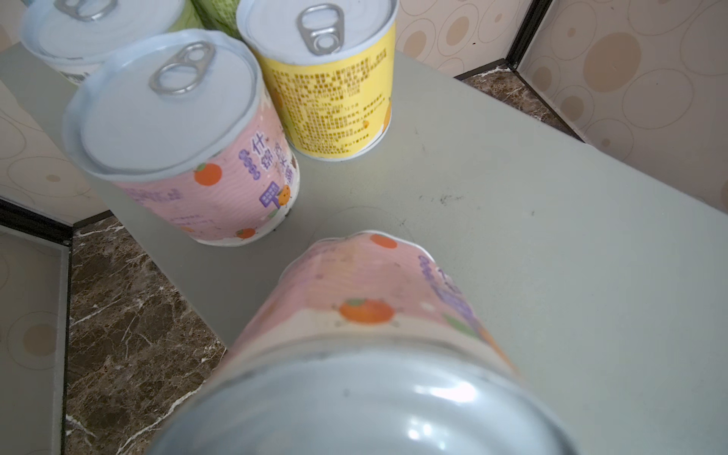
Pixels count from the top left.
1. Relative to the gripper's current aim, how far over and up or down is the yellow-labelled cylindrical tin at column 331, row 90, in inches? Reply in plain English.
It needs 0.5 inches to the left and 3.5 inches up.
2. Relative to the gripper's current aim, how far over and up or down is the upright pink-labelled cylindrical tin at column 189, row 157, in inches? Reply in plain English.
It needs 2.3 inches to the left and 2.7 inches up.
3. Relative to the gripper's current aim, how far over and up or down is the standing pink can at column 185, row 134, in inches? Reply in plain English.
It needs 2.5 inches to the left and 2.9 inches up.
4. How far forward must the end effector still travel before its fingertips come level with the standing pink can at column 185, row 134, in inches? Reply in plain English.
Something like 1.5 inches.
